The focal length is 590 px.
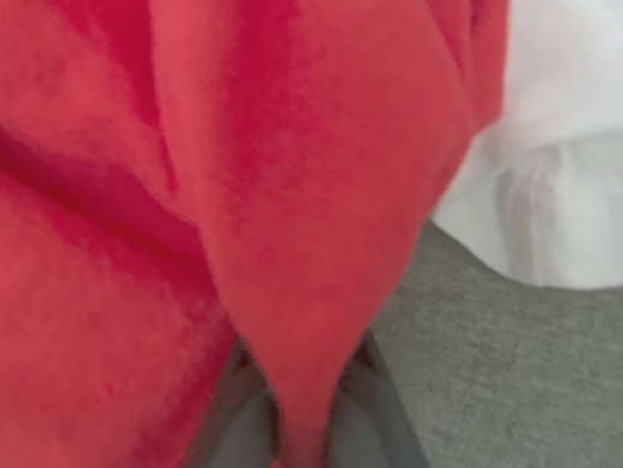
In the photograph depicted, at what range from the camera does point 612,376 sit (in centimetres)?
9.4

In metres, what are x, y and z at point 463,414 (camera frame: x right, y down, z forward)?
(0.025, 0.029, 0.099)

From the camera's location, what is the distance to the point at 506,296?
0.10m

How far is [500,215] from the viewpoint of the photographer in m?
0.10

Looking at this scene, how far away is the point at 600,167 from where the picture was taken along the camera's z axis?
0.09 m

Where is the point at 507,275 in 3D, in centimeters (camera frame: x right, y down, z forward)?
(3.3, 0.7, 10.0)

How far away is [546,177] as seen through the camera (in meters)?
0.09

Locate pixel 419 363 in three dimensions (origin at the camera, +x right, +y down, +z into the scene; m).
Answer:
(0.018, 0.022, 0.102)

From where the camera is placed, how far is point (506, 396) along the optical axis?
0.10 meters

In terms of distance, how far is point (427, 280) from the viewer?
0.10m

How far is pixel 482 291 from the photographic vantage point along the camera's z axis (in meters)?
0.10

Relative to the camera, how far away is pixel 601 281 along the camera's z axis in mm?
91
